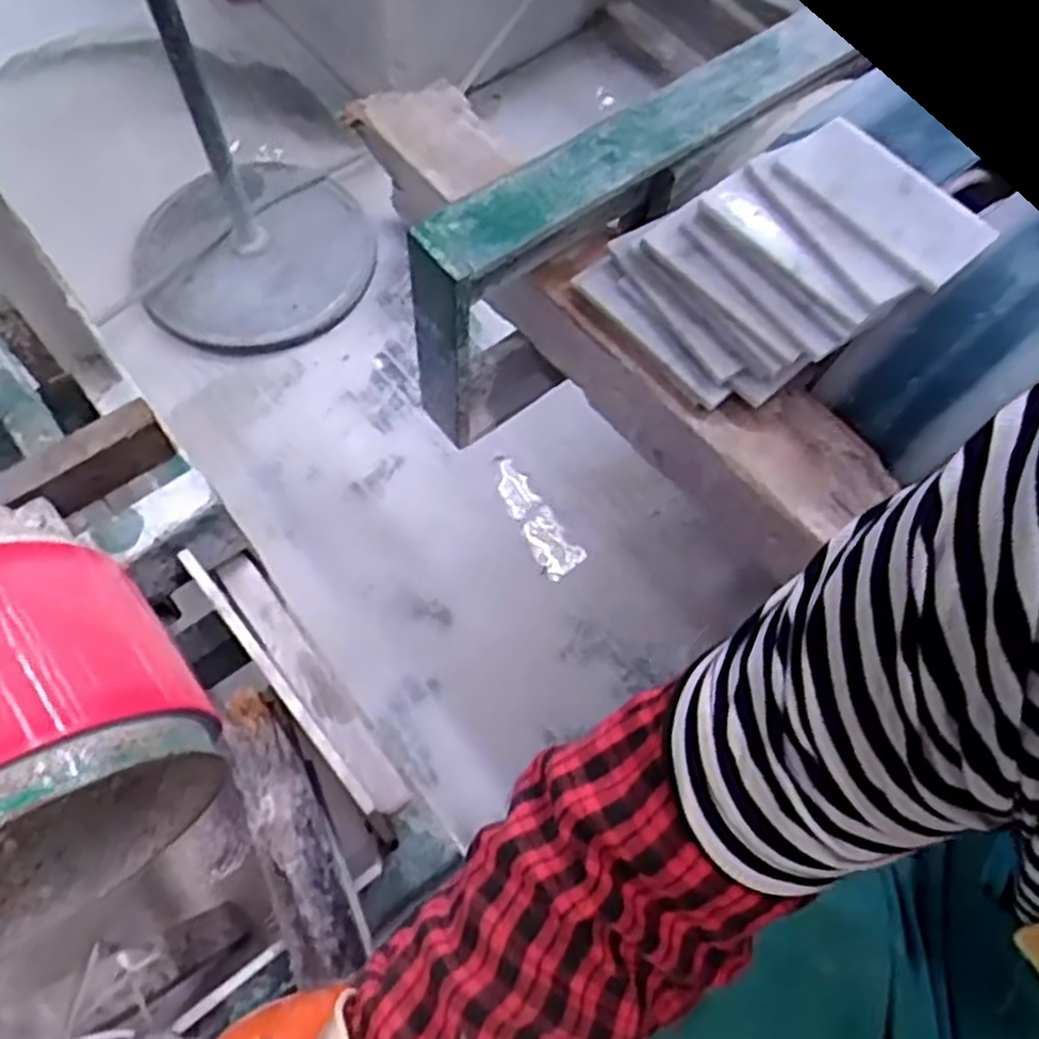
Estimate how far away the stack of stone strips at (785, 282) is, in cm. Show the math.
Opposite edges: (574, 284), (996, 233)
Physical size ≈ 31.8 cm
Size in the image = √((996 - 574)² + (284 - 233)²) = 425 px
Focal length ≈ 850 px
Distance = focal length · physical size / size in the image = 850 · 31.8 / 425 = 63.6 cm
